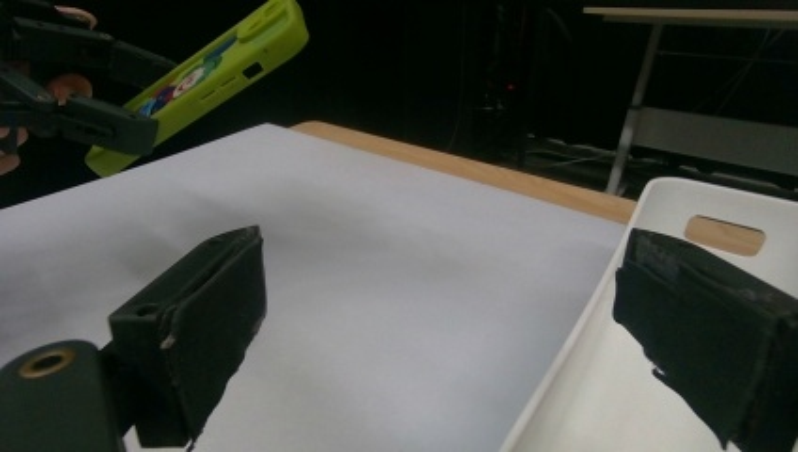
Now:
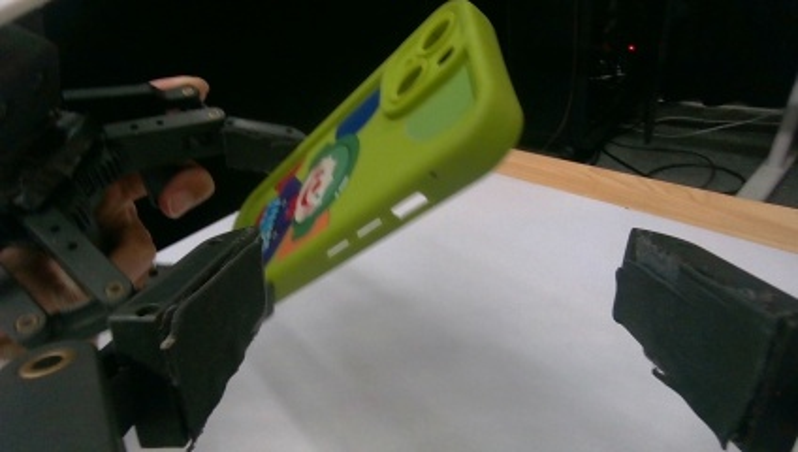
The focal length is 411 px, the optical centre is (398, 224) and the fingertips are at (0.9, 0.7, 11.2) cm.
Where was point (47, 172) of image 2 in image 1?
out of view
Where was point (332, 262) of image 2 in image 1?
[204, 105]
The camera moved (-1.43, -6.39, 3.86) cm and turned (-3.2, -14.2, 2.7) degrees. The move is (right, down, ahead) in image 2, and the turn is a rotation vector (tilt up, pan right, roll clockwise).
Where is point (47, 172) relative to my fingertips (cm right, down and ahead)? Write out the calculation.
Same point in image 1: out of view, so can't triangulate
Depth by eye ~ 14.7 cm
Right of the camera ~ -12.7 cm
Down from the camera ~ -1.9 cm
Offset = (right, down, depth) - fingertips = (-12.7, -1.9, 14.7) - (0.9, 0.7, 11.2) = (-13.6, -2.6, 3.5) cm
Between the fingers? no
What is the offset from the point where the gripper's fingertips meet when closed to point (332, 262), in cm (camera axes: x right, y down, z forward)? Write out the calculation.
Same point in image 1: (204, 105)
Lens distortion: small
Corrected for the turn = (204, 105) rotated by (3.2, 14.2, -2.7) degrees = (310, 97)
Disparity in y = 97 - 262 = -165 px
Pixels from centre = 97 - 224 = -127 px
Depth = (focal length * move down - pixels from centre * move ahead) / disparity = (411 * (-6.39) - (-127) * 3.86) / (-165) = (-2626.29 - (-490.22)) / (-165) = -2136.07 / (-165) = 12.9 cm
Right of the camera = (x - centre x) * depth / focal length = (332 - 398) * 12.9 / 411 = -2.1 cm
Down from the camera = (y - centre y) * depth / focal length = (262 - 224) * 12.9 / 411 = 1.2 cm
Offset = (right, down, depth) - fingertips = (-2.1, 1.2, 12.9) - (0.9, 0.7, 11.2) = (-3.0, 0.5, 1.7) cm
Between the fingers? no
